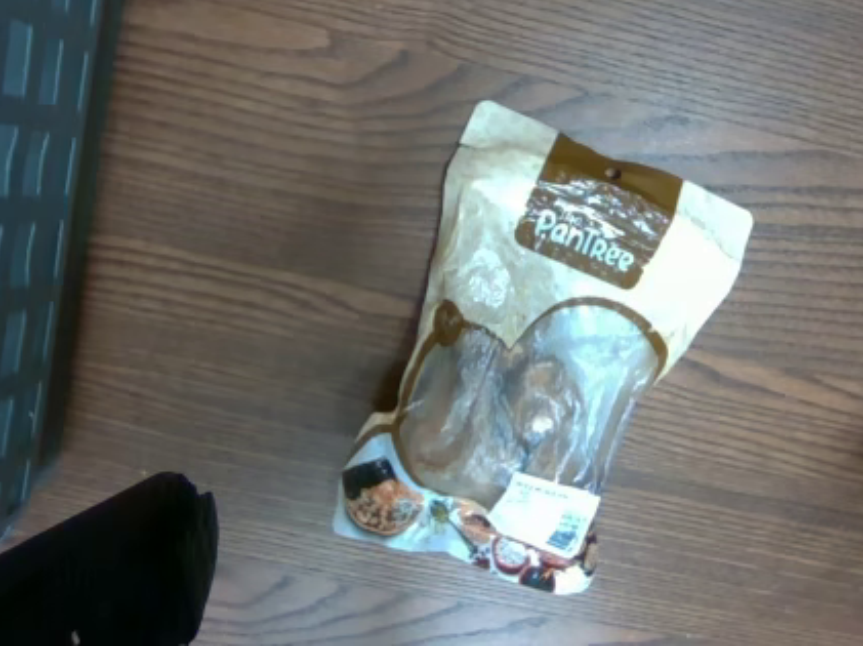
Prompt: Should a centred tool travel away from or towards the left side of the frame to grab the brown snack pouch?
1. away from 2. towards
Response: 1

Prompt: If something struck the brown snack pouch on its right as seen in the photo, would the brown snack pouch move toward the edge or the middle of the frame?
1. the middle 2. the edge
Response: 1

